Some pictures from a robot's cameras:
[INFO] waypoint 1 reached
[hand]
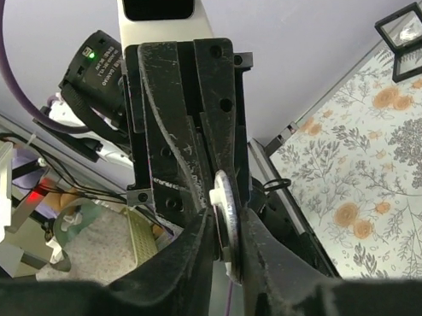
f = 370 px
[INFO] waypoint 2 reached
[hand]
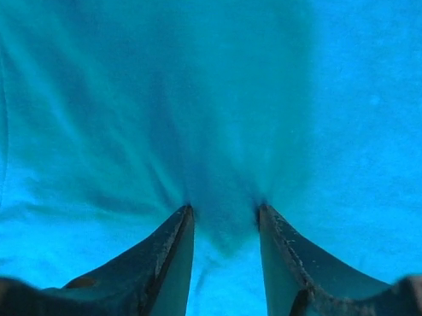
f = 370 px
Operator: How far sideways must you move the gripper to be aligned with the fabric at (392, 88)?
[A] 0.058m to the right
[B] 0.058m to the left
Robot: A
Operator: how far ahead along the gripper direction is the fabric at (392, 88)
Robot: 0.023m
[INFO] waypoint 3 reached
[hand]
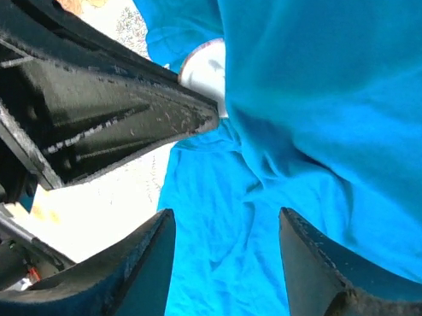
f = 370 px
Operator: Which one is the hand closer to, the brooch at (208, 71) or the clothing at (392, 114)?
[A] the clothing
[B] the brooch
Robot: B
